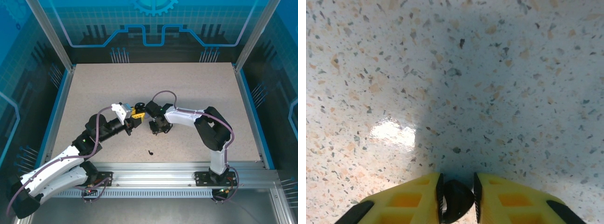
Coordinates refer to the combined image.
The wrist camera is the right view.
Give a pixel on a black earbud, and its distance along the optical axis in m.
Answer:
[456, 197], 0.085 m

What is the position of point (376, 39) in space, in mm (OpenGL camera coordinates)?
(-33, 31, -76)

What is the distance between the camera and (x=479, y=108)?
81 millimetres

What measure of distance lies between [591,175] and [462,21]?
91mm

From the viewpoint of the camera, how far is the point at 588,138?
0.080 meters

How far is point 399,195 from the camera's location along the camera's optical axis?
0.069 metres

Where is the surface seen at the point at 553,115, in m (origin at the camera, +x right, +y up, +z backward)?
(0.042, 0.000, -0.078)

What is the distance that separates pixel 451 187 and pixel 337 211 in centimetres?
7.7

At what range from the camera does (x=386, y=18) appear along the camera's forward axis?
0.241 feet

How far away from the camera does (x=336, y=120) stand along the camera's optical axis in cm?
9.0

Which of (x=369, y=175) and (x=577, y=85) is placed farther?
(x=369, y=175)

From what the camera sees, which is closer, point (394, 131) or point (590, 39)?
point (590, 39)

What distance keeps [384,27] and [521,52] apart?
0.187ft

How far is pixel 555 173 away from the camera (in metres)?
0.086

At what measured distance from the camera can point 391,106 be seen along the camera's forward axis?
8.5 centimetres

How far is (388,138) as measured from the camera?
9.0 centimetres

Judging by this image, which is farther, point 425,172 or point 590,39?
point 425,172

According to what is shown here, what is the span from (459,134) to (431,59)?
3.6cm
